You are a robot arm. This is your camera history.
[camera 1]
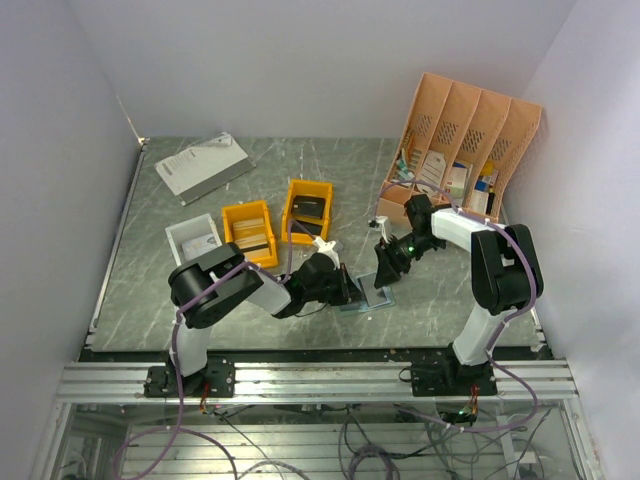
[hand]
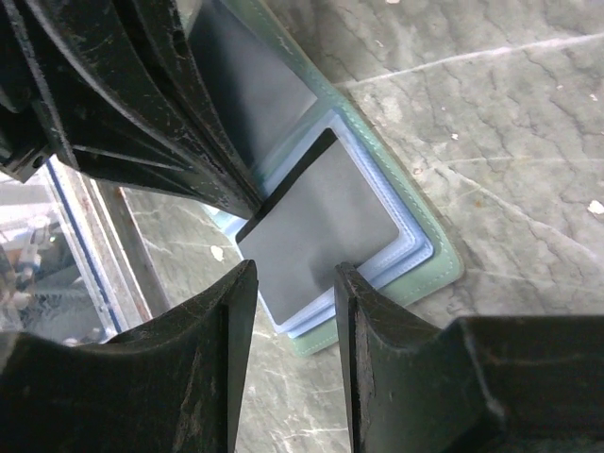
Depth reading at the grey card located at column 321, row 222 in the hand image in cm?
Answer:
16.2 cm
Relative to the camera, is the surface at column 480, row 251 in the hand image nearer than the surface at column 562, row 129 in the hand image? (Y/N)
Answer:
N
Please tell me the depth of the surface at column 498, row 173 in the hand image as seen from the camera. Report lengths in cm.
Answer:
12.5 cm
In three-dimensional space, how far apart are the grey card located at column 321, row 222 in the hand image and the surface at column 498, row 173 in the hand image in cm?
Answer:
7.2 cm
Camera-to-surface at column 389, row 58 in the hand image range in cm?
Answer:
13.6 cm
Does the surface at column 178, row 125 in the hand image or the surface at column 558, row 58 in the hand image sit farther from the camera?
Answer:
The surface at column 178, row 125 in the hand image
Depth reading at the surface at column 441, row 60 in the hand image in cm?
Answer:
12.7 cm
